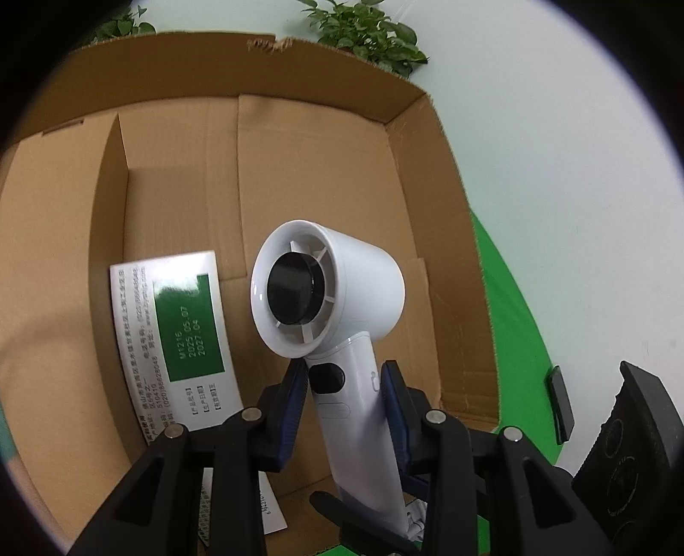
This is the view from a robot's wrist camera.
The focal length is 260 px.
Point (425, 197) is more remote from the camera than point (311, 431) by 5.7 centimetres.
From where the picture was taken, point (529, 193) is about 43.2 centimetres away.
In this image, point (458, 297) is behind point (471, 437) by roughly 14.9 centimetres.
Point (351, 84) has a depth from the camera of 18.4 centimetres.
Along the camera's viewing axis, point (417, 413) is 8.2 centimetres out.
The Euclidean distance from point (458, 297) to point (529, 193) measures 42.9 centimetres.
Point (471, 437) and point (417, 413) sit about 2.1 centimetres from each other.
